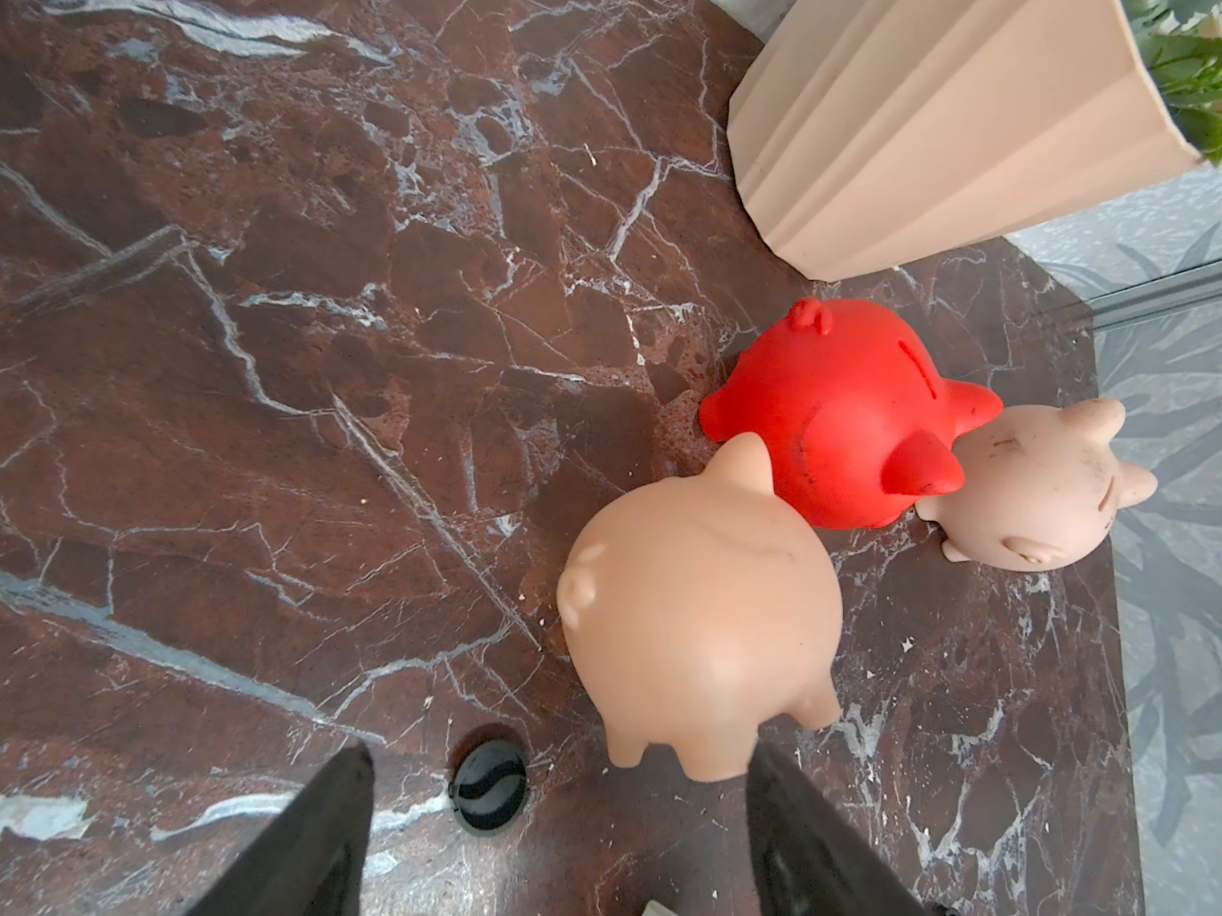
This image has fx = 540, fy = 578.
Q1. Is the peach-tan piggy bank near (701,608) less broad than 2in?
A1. no

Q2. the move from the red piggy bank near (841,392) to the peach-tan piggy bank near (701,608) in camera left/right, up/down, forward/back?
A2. left 3.3in, down 3.1in, back 2.6in

